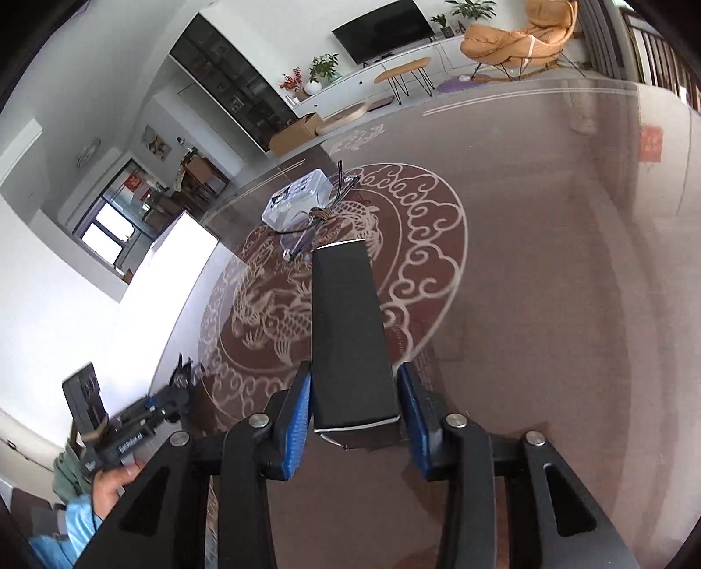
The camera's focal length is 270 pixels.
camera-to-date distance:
no date in view
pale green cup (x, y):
not in the image
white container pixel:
(175, 263)
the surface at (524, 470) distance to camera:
0.055 m
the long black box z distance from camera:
0.122 m
